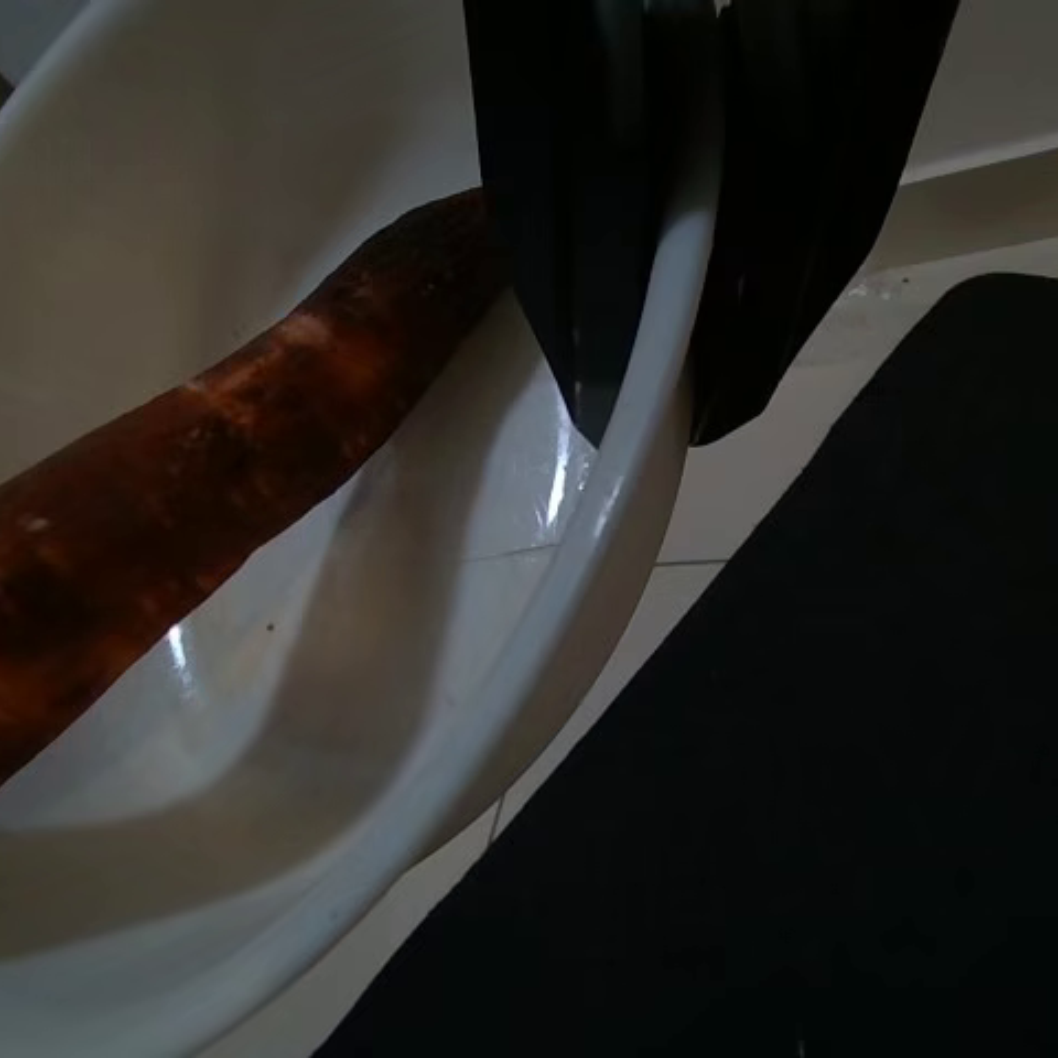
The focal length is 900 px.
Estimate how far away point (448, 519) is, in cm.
12.9
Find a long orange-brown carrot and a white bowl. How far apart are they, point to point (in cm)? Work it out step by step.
Long orange-brown carrot: pixel (18, 607), depth ≈ 9.8 cm
White bowl: pixel (195, 155), depth ≈ 15.3 cm
Difference across the image ≈ 7.2 cm
Depth difference = 15.3 - 9.8 = 5.5 cm
Straight-line distance = √(difference across the image² + depth difference²) = √(7.2² + 5.5²) = 9.1 cm
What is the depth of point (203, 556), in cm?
10.9
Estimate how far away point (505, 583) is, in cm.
12.2
